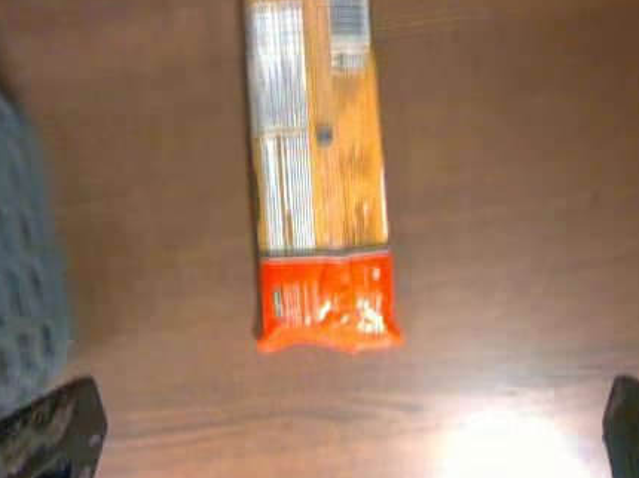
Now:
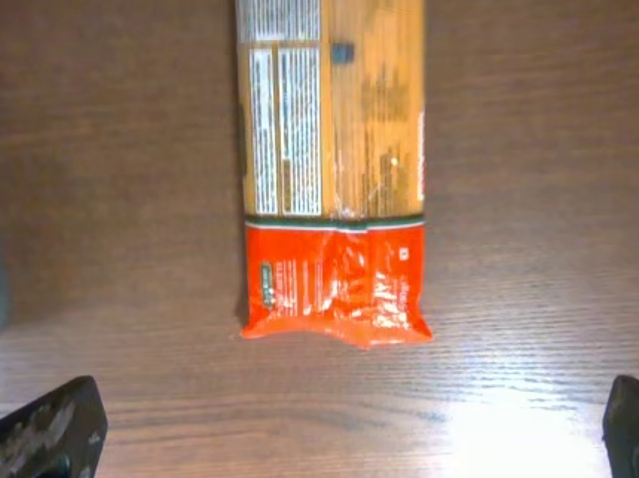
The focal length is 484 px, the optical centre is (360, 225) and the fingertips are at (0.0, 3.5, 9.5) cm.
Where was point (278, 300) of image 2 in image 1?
[286, 315]
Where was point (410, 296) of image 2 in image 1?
[384, 305]
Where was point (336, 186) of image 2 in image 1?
[325, 226]
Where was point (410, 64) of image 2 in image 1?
[371, 139]
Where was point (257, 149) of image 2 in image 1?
[268, 204]
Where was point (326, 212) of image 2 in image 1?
[319, 246]
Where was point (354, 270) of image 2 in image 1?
[341, 287]
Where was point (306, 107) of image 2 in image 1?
[302, 173]
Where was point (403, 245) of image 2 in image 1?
[376, 267]
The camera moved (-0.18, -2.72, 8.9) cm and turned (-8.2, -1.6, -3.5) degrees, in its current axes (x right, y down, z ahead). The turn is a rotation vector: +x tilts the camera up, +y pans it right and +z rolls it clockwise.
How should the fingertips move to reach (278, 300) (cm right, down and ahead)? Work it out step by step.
Match in image 1: (286, 315)
Lens distortion: small
Corrected for the turn = (286, 315) rotated by (8.2, 1.6, 3.5) degrees = (298, 240)
Shift in y = 240 − 300 = -60 px
Pixels from centre = 240 − 225 = 15 px
Depth = (focal length × move down − pixels from centre × move ahead) / shift = (484 × (-2.72) − 15 × 8.9) / (-60) = (-1316.48 − 133.5) / (-60) = -1449.98 / (-60) = 24.2 cm
Right of the camera = (x − centre x) × depth / focal length = (278 − 360) × 24.2 / 484 = -4.1 cm
Down from the camera = (y − centre y) × depth / focal length = (300 − 225) × 24.2 / 484 = 3.8 cm
From the fingertips = (right, down, depth) − fingertips = (-4.1, 3.8, 24.2) − (0.0, 3.5, 9.5) = (-4.1, 0.3, 14.7) cm
Between the fingers? no
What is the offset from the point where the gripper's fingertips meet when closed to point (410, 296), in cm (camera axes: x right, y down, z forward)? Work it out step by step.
Match in image 1: (384, 305)
Lens distortion: small
Corrected for the turn = (384, 305) rotated by (8.2, 1.6, 3.5) degrees = (394, 237)
Shift in y = 237 − 296 = -59 px
Pixels from centre = 237 − 225 = 12 px
Depth = (focal length × move down − pixels from centre × move ahead) / shift = (484 × (-2.72) − 12 × 8.9) / (-59) = (-1316.48 − 106.8) / (-59) = -1423.28 / (-59) = 24.1 cm
Right of the camera = (x − centre x) × depth / focal length = (410 − 360) × 24.1 / 484 = 2.5 cm
Down from the camera = (y − centre y) × depth / focal length = (296 − 225) × 24.1 / 484 = 3.5 cm
From the fingertips = (right, down, depth) − fingertips = (2.5, 3.5, 24.1) − (0.0, 3.5, 9.5) = (2.5, 0.0, 14.6) cm
Between the fingers? no
